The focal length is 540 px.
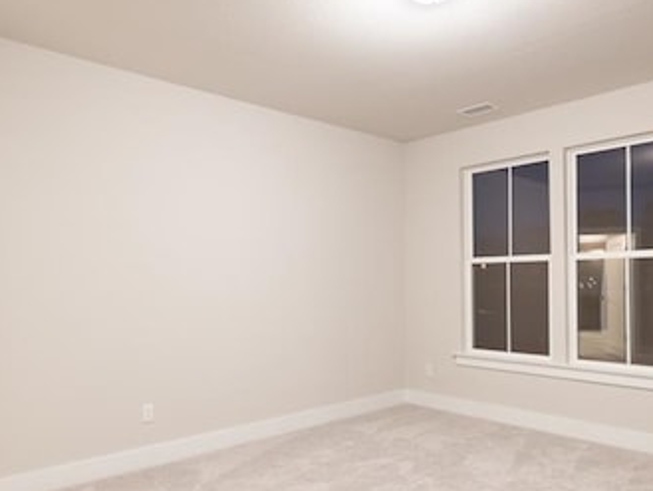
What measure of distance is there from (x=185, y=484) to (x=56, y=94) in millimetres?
2607

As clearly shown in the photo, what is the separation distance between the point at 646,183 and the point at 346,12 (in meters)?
2.77

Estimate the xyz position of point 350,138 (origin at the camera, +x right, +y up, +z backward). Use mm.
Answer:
(234, 1033, -5410)

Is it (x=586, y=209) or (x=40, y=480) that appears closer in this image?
(x=40, y=480)

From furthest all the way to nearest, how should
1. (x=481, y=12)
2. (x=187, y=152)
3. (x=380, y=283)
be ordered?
(x=380, y=283) → (x=187, y=152) → (x=481, y=12)

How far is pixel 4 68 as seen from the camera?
10.9 ft

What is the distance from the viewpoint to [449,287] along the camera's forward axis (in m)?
5.40

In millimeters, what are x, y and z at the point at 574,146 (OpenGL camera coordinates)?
(2058, 808, -4561)

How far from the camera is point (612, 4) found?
9.73 ft

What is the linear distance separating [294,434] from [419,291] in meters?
2.03

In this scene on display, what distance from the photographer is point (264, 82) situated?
4100mm

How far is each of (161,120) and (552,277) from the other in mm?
3414

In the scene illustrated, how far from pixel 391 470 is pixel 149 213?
2.47 m

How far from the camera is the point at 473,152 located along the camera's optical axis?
527cm

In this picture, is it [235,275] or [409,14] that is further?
[235,275]

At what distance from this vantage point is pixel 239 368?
436 cm

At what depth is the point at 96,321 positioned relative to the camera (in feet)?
11.8

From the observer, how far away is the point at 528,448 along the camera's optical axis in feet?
13.3

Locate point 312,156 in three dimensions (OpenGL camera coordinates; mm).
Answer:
(-128, 804, -5059)

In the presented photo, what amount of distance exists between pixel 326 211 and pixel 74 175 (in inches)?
89.3

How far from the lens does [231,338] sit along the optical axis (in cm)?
433

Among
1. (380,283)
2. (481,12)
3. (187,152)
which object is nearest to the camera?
(481,12)

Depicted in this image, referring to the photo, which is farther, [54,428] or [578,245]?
[578,245]
